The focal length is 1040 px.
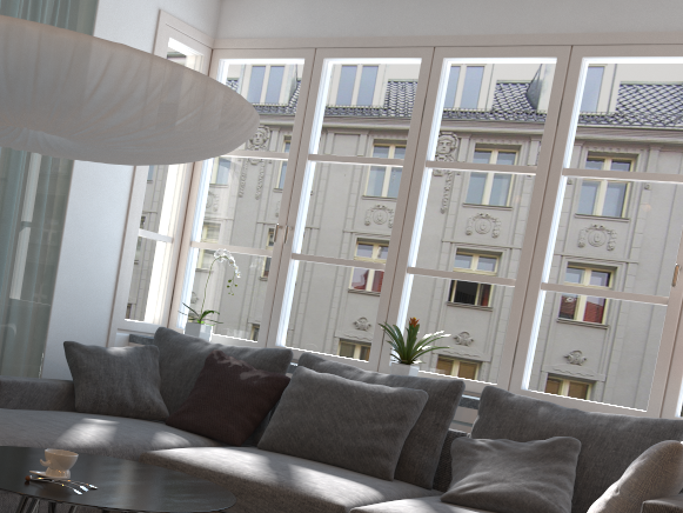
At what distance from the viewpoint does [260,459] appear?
412 cm

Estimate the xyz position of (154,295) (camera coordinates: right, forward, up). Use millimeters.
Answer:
(-7599, 42040, -1574)

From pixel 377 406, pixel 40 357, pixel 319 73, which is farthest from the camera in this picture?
pixel 319 73

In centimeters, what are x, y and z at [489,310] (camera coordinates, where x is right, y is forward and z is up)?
(867, 6238, -322)

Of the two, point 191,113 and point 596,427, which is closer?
point 191,113

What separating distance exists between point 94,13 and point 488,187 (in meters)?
59.3

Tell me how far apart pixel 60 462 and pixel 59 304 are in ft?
8.53

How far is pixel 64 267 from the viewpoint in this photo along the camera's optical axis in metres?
5.19

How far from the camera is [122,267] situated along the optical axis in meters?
5.56

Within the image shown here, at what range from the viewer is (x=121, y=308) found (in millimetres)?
5594

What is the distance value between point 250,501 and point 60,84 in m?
1.68

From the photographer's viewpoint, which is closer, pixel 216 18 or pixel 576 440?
pixel 576 440

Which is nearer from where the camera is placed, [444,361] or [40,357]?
[40,357]

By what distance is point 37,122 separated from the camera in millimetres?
3079

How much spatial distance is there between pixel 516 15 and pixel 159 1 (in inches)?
72.9

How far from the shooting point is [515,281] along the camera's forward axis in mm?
5019

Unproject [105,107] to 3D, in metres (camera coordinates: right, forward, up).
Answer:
(-0.66, 2.95, 0.42)

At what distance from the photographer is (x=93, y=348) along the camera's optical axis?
4.91 meters

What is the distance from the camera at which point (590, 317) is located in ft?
195

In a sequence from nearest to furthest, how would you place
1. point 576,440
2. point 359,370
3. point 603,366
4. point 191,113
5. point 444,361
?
1. point 191,113
2. point 576,440
3. point 359,370
4. point 603,366
5. point 444,361

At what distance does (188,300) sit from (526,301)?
38.7 m

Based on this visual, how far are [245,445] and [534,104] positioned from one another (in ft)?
197

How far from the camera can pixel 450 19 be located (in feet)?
17.7
